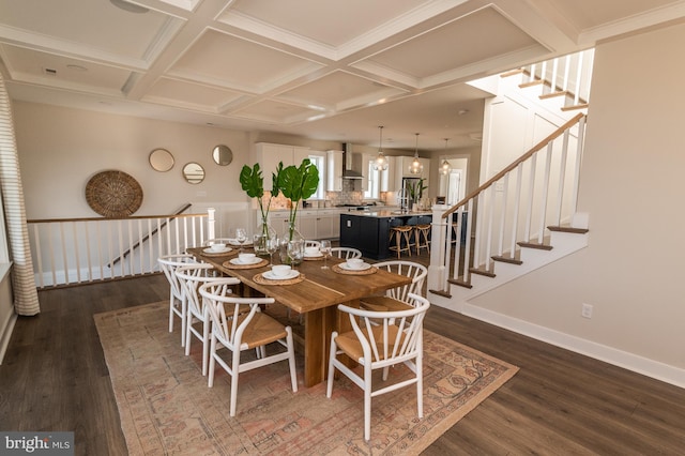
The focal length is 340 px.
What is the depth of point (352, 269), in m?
2.638
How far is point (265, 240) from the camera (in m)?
3.279
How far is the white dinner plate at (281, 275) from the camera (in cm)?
238.8
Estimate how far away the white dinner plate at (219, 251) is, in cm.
330.3
